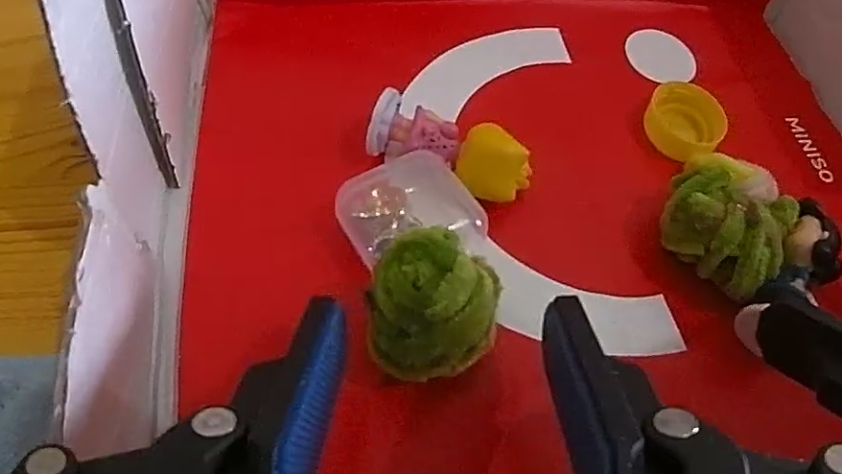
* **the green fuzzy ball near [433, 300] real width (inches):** 1.1
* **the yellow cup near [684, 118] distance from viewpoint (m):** 0.200
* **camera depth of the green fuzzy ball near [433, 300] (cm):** 12.0
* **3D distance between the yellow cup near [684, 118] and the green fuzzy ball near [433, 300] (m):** 0.128
